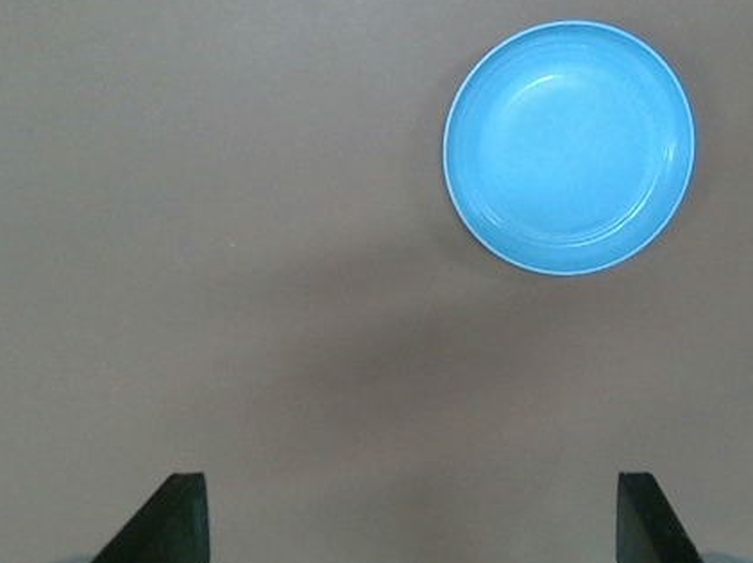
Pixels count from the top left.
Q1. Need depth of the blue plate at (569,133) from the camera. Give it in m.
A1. 0.553 m

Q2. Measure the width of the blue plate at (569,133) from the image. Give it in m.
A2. 0.196 m

